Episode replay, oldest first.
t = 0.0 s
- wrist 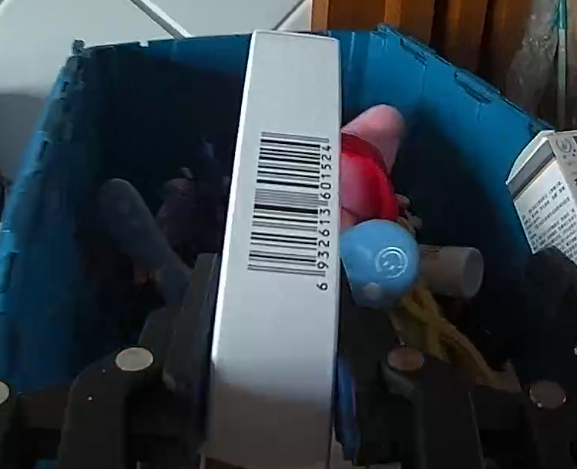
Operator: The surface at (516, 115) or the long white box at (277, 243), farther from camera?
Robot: The surface at (516, 115)
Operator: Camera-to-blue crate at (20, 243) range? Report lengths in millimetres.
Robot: 214 millimeters
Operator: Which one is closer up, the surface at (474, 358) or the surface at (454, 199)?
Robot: The surface at (474, 358)
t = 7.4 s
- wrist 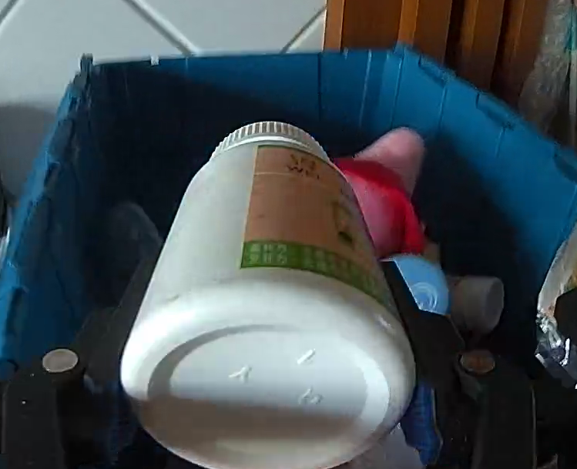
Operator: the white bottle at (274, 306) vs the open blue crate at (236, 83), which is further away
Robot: The open blue crate
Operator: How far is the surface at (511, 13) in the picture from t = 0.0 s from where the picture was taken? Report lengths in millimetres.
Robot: 839 millimeters
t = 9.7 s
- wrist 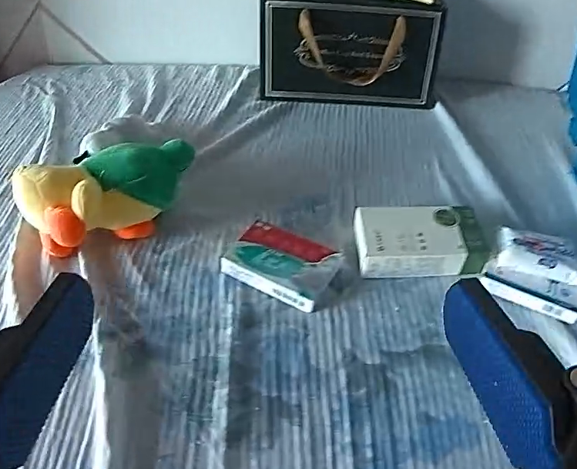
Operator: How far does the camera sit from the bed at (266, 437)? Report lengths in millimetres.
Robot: 375 millimeters
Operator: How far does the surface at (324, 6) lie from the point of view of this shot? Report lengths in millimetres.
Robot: 615 millimeters
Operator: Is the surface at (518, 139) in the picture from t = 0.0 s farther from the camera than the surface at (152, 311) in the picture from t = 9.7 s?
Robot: No
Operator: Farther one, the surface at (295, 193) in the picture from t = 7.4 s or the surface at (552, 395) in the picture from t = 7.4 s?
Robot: The surface at (295, 193) in the picture from t = 7.4 s
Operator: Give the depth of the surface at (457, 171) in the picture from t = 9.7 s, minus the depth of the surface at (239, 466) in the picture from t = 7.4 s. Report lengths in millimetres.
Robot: 536 millimeters
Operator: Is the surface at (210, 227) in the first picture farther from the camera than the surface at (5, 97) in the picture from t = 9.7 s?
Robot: No
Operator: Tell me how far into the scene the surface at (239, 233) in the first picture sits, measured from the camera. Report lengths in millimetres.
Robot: 95 millimeters
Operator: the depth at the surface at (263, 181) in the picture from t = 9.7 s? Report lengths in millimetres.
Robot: 602 millimeters
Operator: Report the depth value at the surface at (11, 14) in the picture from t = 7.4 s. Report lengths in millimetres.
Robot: 587 millimeters
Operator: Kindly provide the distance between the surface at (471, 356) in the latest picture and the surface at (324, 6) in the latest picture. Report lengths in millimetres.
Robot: 621 millimeters
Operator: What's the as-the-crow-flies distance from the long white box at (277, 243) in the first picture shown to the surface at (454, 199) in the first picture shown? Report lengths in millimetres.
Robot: 420 millimeters
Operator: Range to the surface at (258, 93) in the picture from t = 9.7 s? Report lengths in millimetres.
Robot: 749 millimeters
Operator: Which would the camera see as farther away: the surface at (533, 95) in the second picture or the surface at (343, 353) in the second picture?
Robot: The surface at (533, 95) in the second picture
